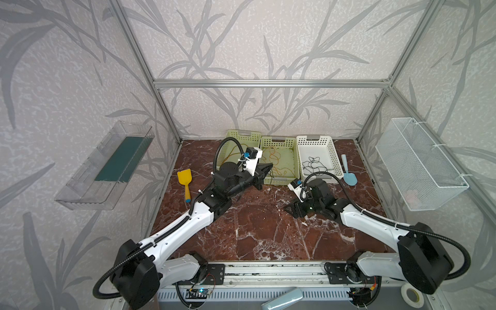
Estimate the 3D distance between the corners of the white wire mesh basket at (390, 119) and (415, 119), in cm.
9.5
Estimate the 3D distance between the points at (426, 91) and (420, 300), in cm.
80.9
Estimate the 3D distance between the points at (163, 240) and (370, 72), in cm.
110.8
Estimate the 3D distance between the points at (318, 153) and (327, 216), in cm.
57.3
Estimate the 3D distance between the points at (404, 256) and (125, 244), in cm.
62.9
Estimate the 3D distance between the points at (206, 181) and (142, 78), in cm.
59.4
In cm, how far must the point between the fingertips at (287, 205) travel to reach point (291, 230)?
12.3
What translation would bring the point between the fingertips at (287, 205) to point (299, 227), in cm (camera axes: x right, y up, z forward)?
5.6, -11.0, 2.7
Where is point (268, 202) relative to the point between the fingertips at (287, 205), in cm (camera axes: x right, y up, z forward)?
-8.0, -1.3, 10.5
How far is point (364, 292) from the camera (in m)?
0.720
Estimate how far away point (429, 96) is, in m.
0.773
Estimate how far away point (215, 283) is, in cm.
72.7
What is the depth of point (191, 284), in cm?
72.6
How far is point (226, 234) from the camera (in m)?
0.855
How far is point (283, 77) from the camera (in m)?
0.968
